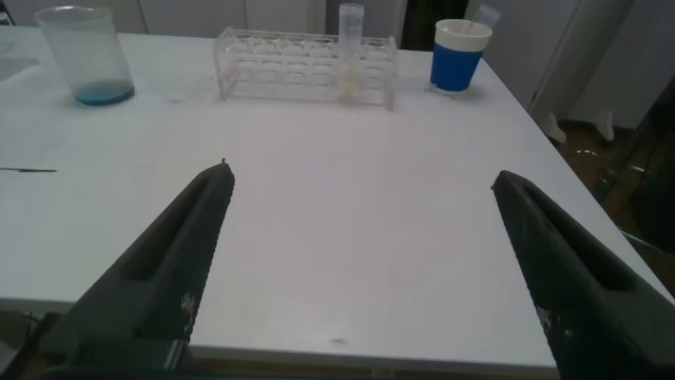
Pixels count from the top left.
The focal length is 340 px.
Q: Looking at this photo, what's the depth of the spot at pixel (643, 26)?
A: Approximately 151.4 cm.
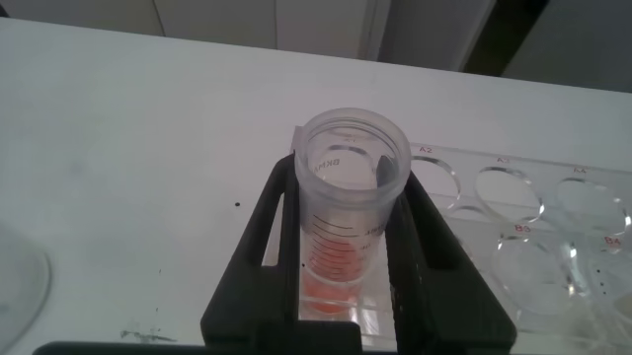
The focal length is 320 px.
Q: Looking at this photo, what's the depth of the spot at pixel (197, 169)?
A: Approximately 21.6 cm.
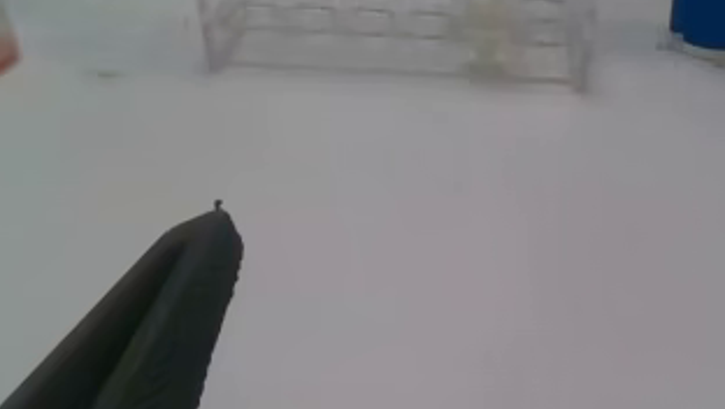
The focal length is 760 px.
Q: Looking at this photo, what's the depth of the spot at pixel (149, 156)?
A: Approximately 42.2 cm.
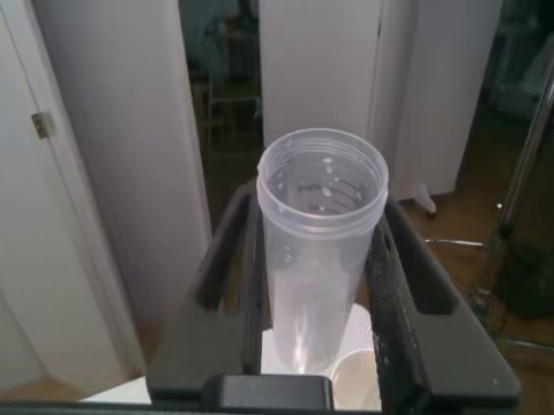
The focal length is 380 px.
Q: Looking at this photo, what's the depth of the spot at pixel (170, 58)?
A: Approximately 78.9 cm.
